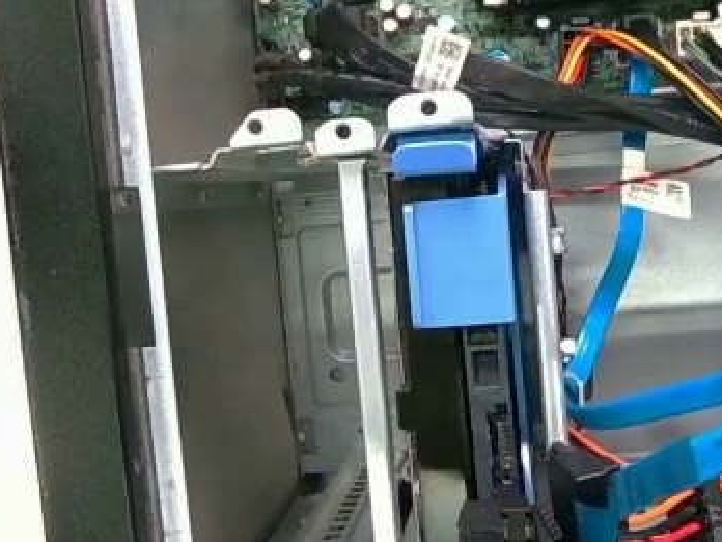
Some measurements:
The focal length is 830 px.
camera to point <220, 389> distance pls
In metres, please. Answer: It's about 0.255 metres away.
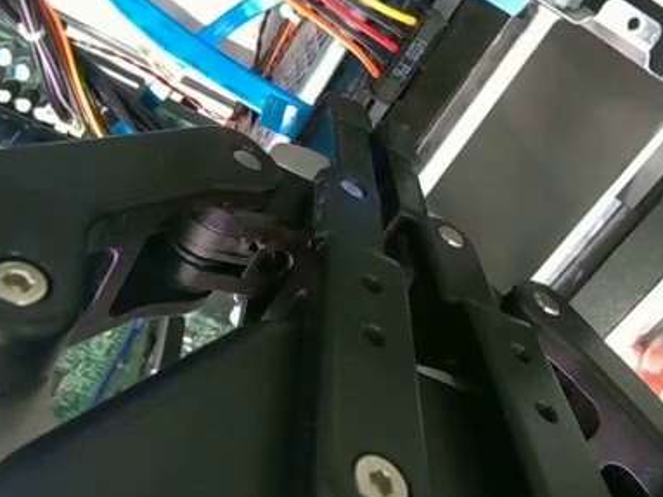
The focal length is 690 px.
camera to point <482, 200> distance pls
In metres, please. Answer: It's about 0.278 metres away.
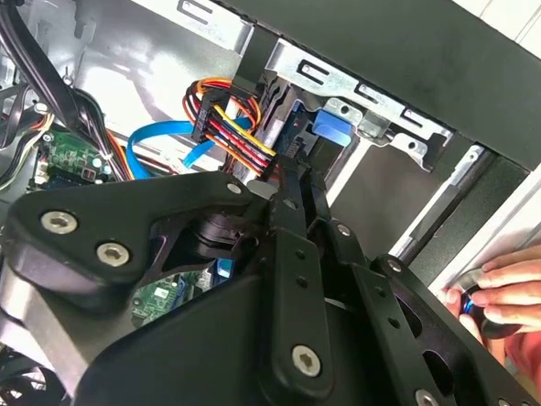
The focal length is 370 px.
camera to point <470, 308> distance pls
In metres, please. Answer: It's about 0.391 metres away.
